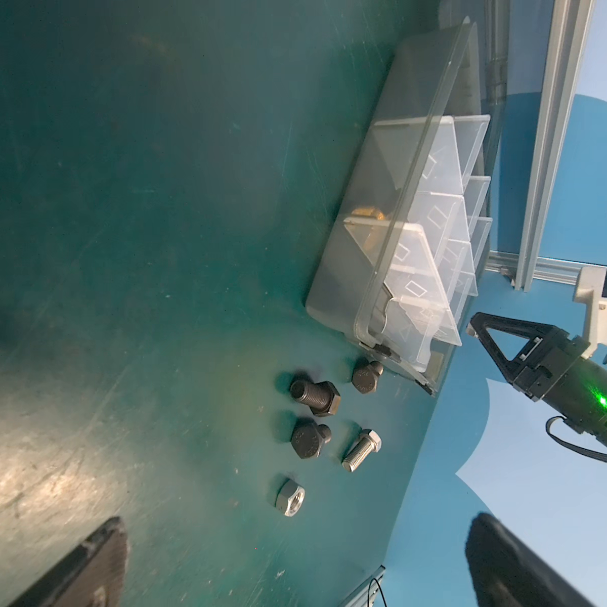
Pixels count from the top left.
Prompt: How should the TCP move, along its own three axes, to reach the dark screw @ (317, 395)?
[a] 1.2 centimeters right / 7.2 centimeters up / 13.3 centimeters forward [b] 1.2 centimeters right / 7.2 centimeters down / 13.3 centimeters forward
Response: [b]

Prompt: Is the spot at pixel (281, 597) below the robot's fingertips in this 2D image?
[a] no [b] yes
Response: [b]

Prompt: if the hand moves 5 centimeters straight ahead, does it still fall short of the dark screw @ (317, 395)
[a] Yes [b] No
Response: [a]

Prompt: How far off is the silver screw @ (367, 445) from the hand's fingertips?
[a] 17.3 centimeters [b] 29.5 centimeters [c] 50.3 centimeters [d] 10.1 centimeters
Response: [b]

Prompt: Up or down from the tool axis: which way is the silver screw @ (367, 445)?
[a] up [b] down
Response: [b]

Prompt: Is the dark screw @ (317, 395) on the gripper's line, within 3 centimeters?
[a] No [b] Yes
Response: [a]

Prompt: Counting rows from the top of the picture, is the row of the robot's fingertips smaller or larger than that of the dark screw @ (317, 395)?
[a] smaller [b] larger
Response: [b]

